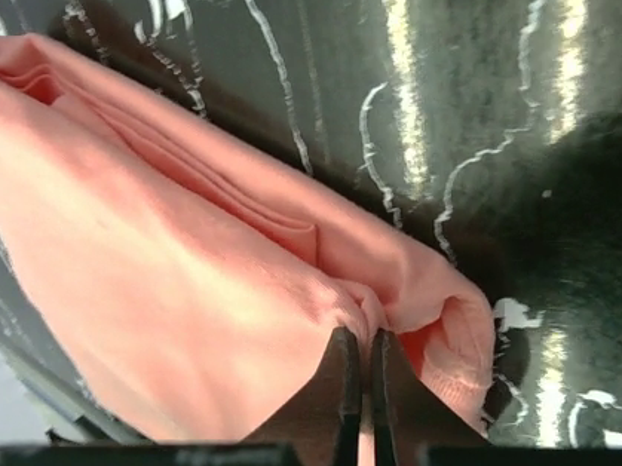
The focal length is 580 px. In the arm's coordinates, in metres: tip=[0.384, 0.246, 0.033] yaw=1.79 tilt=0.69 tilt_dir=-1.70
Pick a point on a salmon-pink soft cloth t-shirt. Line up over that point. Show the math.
Salmon-pink soft cloth t-shirt: at (192, 269)
Going straight down, the gripper lands at: (420, 295)
Offset right in the image: about -0.059 m
Offset up in the image: about 0.001 m
Image right, in the arm's axes = (cos(yaw), sin(yaw)) = (cos(1.79), sin(1.79)) = (-0.217, 0.976)
Image up, in the arm's axes = (-sin(yaw), cos(yaw)) = (-0.976, -0.217)
Move = offset right * image right + offset up * image up = -0.059 * (-0.217, 0.976) + 0.001 * (-0.976, -0.217) = (0.012, -0.058) m
Goal = tip + move = (0.384, 0.246) + (0.012, -0.058) = (0.396, 0.188) m
Distance to move = sqrt(0.012^2 + (-0.058)^2) = 0.059 m
Already lined up (within 0.02 m)? 0.059 >= 0.02, so no
